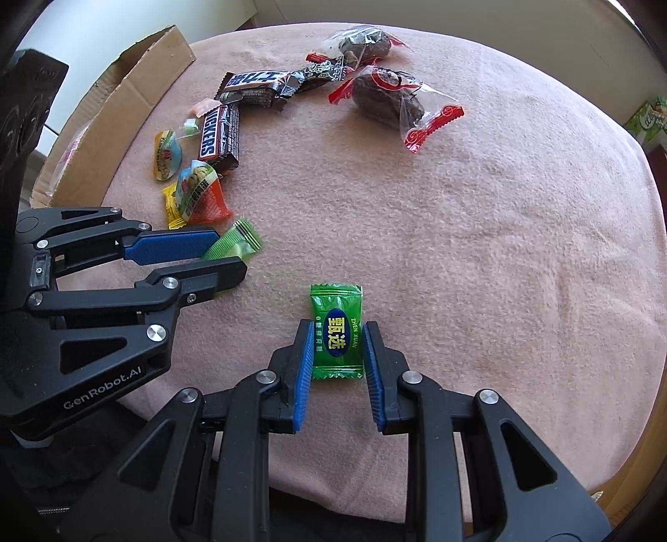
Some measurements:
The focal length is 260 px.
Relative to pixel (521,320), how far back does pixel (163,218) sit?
Approx. 0.039 meters.
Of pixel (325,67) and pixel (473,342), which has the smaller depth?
Pixel (473,342).
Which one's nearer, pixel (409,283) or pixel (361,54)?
Pixel (409,283).
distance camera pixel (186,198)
Approx. 0.142 meters.
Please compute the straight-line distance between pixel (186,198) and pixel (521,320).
Approx. 0.225 meters.
